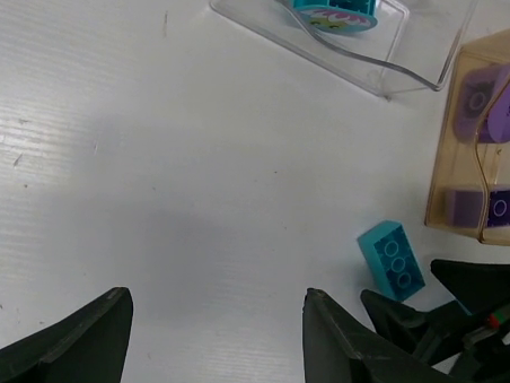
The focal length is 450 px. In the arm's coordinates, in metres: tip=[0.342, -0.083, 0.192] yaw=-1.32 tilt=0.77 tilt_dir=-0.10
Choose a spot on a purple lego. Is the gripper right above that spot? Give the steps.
Purple lego: at (508, 116)
Spot straight below the gripper: (136, 232)
Error right in the image ≈ 0.303 m
Error up in the image ≈ 0.091 m
Image right, in the arm's axes = (cos(yaw), sin(yaw)) = (cos(-1.32), sin(-1.32)) = (0.248, -0.969)
Image up, in the arm's axes = (-sin(yaw), cos(yaw)) = (0.969, 0.248)
Move = error right × image right + error up × image up = 0.303 × (0.248, -0.969) + 0.091 × (0.969, 0.248) = (0.163, -0.271) m
Target = tip + move = (0.342, -0.083) + (0.163, -0.271) = (0.505, -0.354) m
Distance to move = √(0.163² + (-0.271)²) = 0.316 m
Lined up (within 0.02 m)? 0.316 ≥ 0.02, so no
